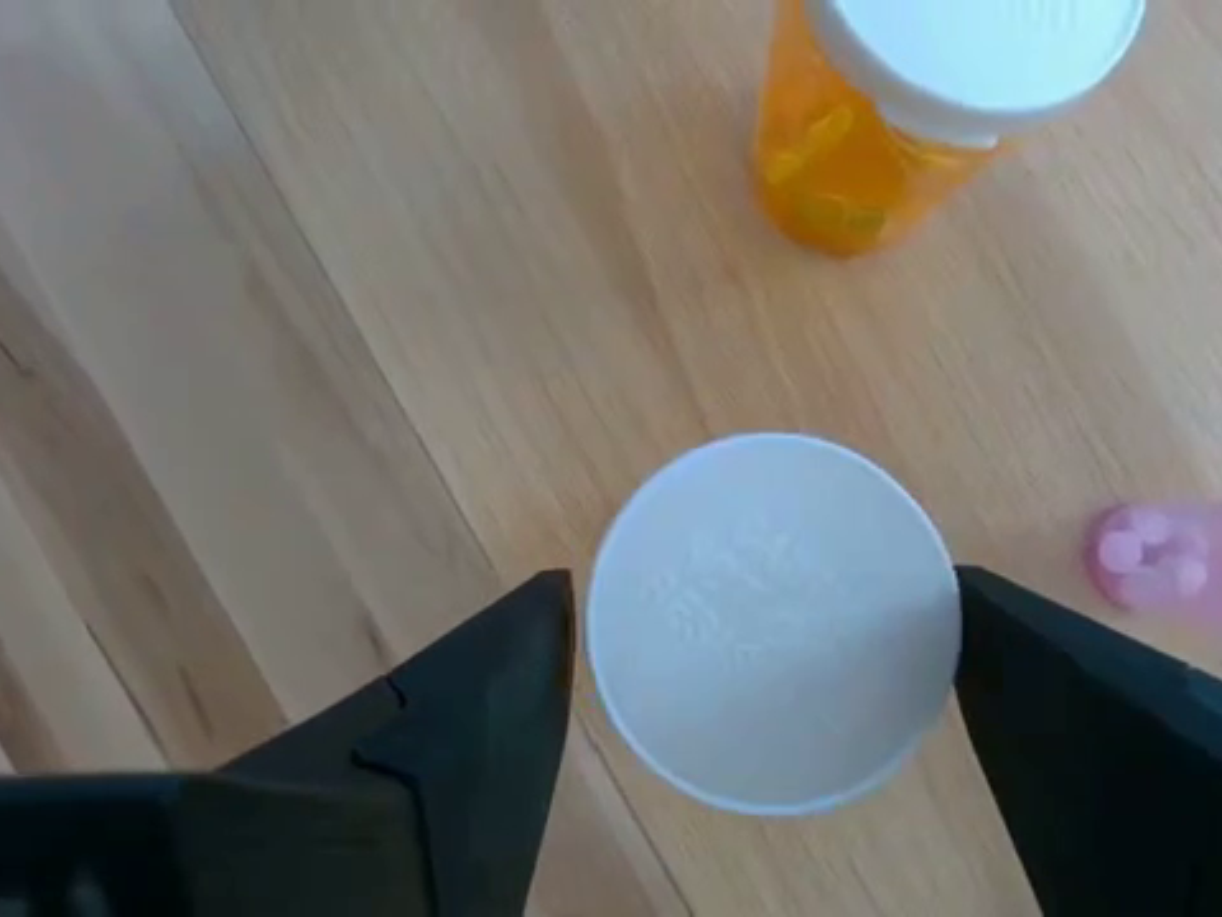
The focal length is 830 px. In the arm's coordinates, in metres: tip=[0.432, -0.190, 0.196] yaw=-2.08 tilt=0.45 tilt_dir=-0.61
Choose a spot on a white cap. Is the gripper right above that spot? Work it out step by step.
White cap: at (777, 620)
Going straight down, the gripper lands at: (774, 603)
Error right in the picture: about -0.005 m
Error up in the picture: about 0.001 m
Picture right, in the arm's axes = (cos(yaw), sin(yaw)) = (cos(-2.08), sin(-2.08)) = (-0.487, -0.873)
Picture up, in the arm's axes = (-sin(yaw), cos(yaw)) = (0.873, -0.487)
Move = error right * picture right + error up * picture up = -0.005 * (-0.487, -0.873) + 0.001 * (0.873, -0.487) = (0.003, 0.004) m
New position = tip + move = (0.432, -0.190) + (0.003, 0.004) = (0.435, -0.186) m
Length of the move = sqrt(0.003^2 + 0.004^2) = 0.005 m
Lined up (within 0.02 m)? 0.005 < 0.02, so yes
